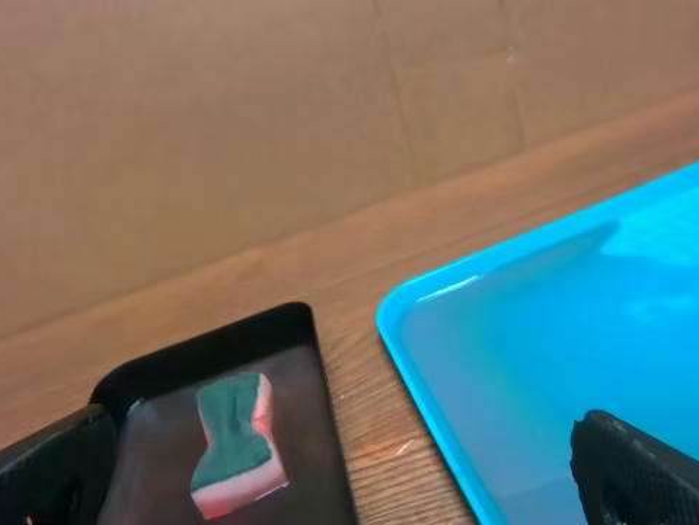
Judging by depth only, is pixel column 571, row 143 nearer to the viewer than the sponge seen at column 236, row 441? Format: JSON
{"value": false}

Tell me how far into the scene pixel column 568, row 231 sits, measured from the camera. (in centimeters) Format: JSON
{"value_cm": 42.4}

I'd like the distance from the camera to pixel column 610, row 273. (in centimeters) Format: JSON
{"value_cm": 36.6}

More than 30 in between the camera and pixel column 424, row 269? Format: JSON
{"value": false}

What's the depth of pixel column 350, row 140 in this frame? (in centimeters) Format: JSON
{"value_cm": 59.2}

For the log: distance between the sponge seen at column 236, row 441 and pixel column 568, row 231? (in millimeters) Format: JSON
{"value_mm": 328}

